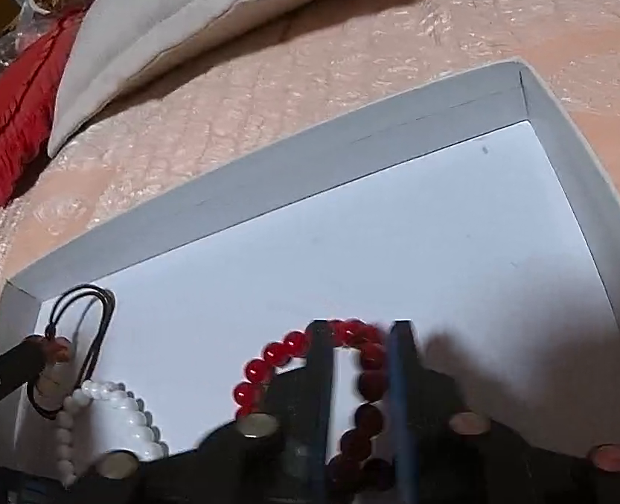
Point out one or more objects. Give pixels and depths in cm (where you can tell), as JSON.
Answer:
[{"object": "white beads", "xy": [123, 406], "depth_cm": 19.9}, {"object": "red bracelet", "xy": [272, 353]}]

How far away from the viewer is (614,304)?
0.385ft

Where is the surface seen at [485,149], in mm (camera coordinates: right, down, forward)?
(71, -41, 173)

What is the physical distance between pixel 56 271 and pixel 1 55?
86.7cm

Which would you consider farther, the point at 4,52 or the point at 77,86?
the point at 4,52

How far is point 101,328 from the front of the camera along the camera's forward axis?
0.769 ft

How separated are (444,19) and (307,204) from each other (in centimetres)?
13.5

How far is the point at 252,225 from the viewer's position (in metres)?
0.22

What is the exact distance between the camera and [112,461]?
73mm

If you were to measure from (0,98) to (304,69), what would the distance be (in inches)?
17.02

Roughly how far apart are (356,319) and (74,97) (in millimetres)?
359

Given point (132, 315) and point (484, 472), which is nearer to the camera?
point (484, 472)

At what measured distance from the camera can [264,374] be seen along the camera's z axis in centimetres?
16.3

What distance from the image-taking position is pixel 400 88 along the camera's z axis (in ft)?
0.71

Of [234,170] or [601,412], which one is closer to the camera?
[601,412]

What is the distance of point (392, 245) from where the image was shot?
0.566 feet

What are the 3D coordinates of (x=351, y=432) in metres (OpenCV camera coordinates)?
(0.012, 0.055, 0.132)

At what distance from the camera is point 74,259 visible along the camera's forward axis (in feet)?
0.83
